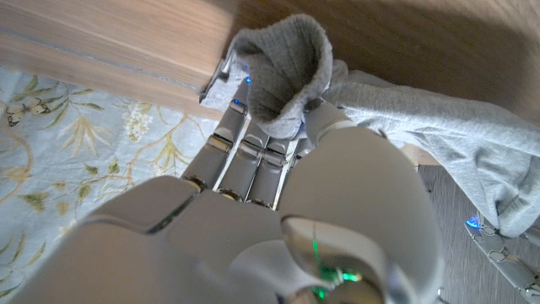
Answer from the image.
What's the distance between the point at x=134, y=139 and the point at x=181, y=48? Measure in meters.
0.424 metres

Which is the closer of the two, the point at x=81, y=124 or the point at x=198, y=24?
The point at x=198, y=24 is nearer.

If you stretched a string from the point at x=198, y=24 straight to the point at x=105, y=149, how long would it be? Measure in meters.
About 0.515 metres.

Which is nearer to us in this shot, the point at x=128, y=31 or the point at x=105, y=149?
The closer one is the point at x=128, y=31.

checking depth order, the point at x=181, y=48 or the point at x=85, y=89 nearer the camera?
The point at x=181, y=48 is closer to the camera.

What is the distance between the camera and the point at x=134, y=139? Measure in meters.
Around 0.541 metres.

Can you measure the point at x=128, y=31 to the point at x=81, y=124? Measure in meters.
Around 0.440 metres, point to point.

